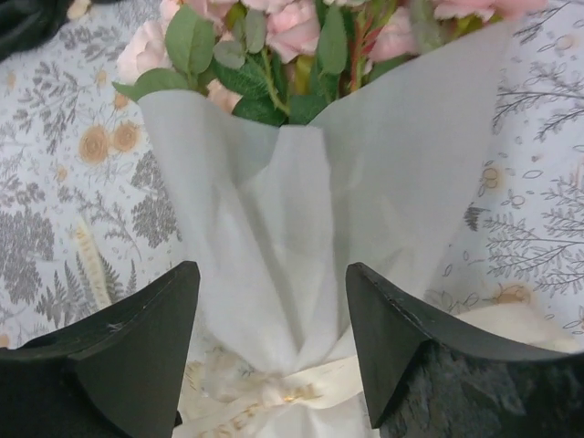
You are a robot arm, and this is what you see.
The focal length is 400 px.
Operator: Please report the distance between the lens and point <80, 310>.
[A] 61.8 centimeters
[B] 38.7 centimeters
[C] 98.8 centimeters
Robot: [B]
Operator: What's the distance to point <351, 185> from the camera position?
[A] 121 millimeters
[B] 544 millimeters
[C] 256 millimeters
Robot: [C]
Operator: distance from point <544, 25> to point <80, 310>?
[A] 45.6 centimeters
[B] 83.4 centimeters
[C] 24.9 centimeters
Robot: [A]
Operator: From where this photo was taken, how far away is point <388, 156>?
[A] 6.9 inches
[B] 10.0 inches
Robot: [B]
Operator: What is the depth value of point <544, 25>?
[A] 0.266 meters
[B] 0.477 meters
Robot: [A]
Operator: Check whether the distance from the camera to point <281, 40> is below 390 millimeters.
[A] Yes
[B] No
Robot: [A]
